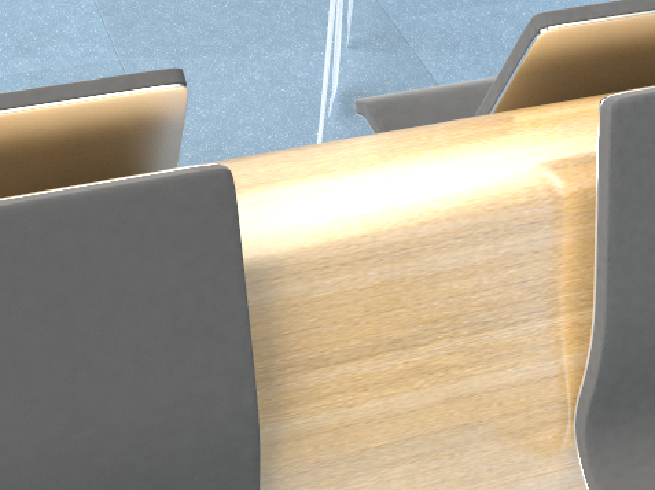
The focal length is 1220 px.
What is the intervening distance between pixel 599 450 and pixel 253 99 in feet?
5.01

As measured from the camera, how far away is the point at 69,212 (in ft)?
4.24

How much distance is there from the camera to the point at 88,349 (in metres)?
1.35

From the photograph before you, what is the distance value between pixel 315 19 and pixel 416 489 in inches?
72.7

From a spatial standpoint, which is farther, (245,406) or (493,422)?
(493,422)

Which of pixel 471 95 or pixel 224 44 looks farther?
pixel 224 44

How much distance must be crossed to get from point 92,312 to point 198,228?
0.15m

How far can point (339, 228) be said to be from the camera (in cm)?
149

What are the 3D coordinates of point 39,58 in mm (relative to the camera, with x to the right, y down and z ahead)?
(-720, -466, 3041)

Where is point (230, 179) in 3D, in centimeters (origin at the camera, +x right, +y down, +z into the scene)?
(-11, -7, 134)

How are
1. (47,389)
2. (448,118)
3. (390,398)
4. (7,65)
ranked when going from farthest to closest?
(7,65), (448,118), (390,398), (47,389)

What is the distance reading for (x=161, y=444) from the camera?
4.67 feet

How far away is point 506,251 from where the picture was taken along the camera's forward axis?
5.19 feet

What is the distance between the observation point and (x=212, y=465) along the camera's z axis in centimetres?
147

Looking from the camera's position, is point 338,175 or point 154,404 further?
point 338,175

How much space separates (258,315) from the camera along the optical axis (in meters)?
1.49

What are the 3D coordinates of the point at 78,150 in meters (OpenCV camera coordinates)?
(-0.31, -0.12, 1.53)

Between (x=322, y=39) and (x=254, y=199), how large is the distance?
178 centimetres

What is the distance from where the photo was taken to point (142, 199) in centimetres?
132

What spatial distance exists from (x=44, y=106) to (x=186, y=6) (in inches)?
75.1

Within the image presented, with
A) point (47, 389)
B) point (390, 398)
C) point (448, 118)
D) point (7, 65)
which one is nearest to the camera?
point (47, 389)

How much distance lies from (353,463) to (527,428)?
0.26 meters

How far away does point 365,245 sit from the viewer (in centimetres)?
151
